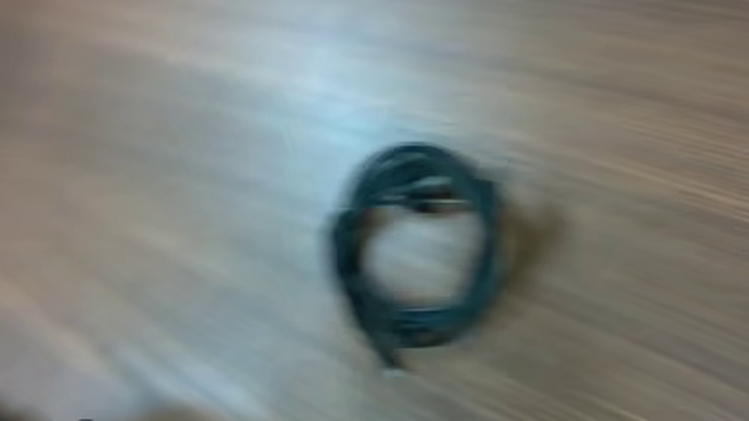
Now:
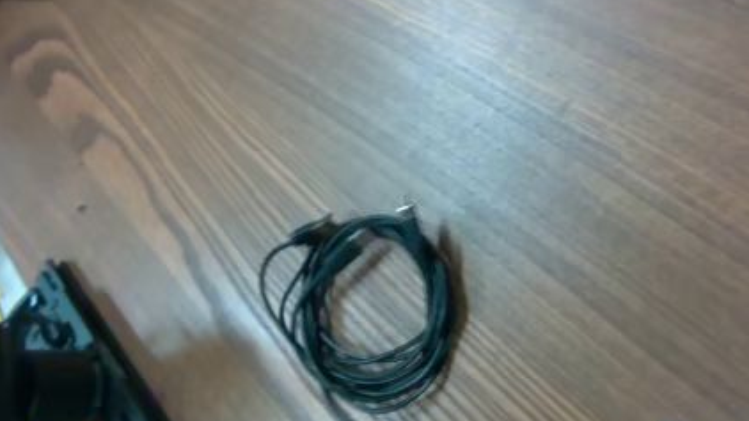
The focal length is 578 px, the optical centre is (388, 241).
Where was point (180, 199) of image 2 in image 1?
[80, 296]
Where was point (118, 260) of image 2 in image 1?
[31, 374]
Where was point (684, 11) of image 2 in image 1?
[474, 11]
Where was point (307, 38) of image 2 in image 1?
[165, 113]
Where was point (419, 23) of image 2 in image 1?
[262, 75]
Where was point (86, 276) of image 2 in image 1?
[0, 401]
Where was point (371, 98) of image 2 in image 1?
[237, 151]
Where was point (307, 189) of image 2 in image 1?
[200, 249]
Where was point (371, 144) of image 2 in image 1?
[247, 192]
